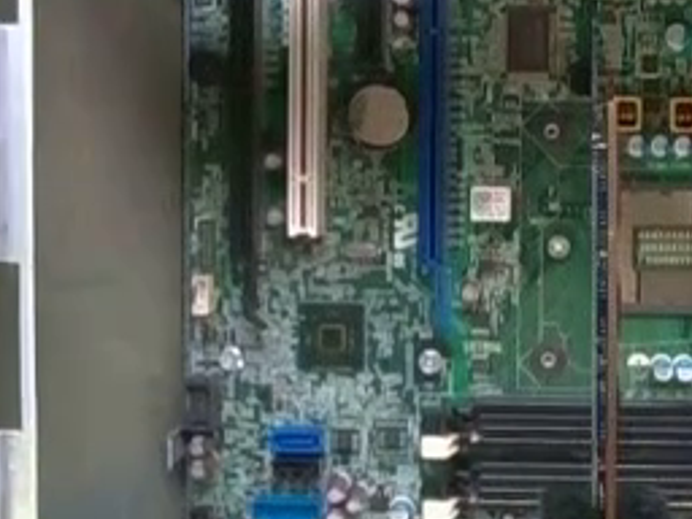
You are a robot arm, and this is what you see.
If I'm looking through this camera, how far away is the motherboard at [528, 158]?
0.344 metres
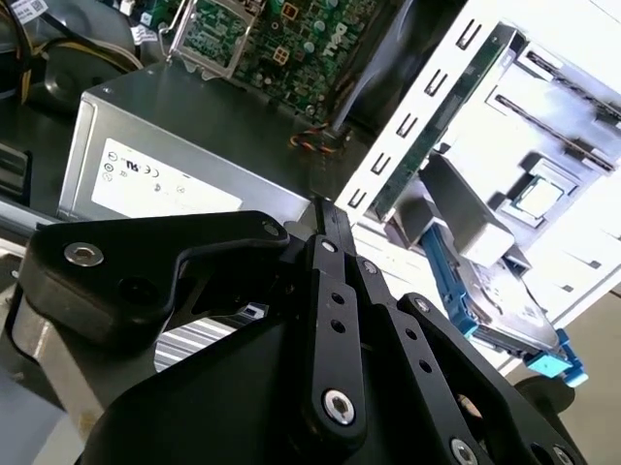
If I'm looking through this camera, how far away is the ram at [441, 120]?
0.278 metres
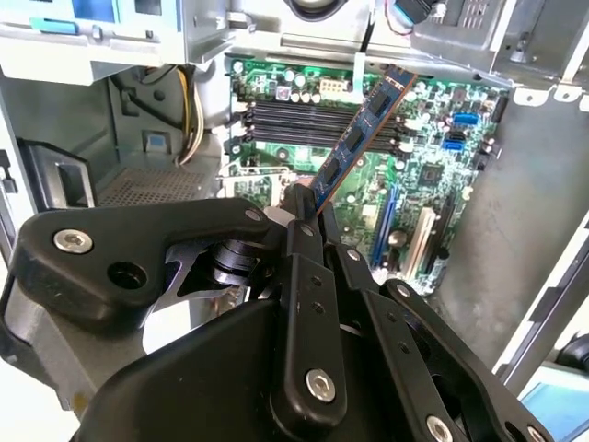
If I'm looking through this camera, how far away is the ram at [354, 142]?
0.139 metres
